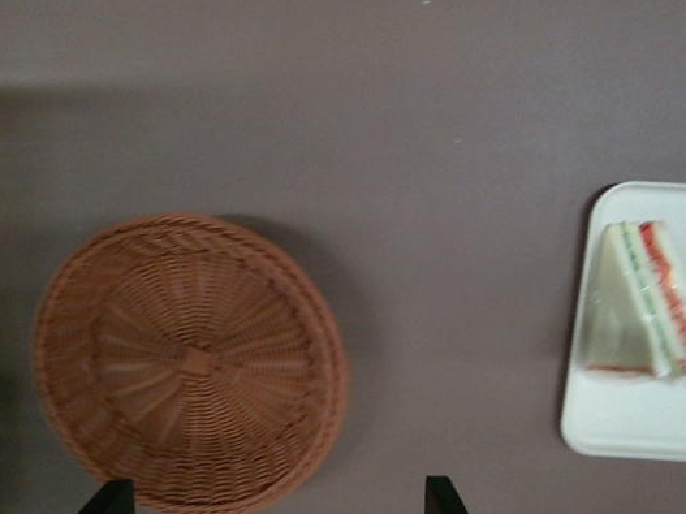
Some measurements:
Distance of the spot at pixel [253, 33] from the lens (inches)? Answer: The range from the camera to the spot at pixel [253, 33] is 18.1 inches.
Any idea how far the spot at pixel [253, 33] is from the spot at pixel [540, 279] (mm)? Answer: The estimated distance from the spot at pixel [540, 279] to the spot at pixel [253, 33] is 346 millimetres.
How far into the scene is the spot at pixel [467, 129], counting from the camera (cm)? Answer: Along the camera's viewing axis, the spot at pixel [467, 129] is 45.7 centimetres out.
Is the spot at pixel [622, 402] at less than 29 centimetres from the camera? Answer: no
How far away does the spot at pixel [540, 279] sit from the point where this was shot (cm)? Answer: The depth of the spot at pixel [540, 279] is 47.2 centimetres.
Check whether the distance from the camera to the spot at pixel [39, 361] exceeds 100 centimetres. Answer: no
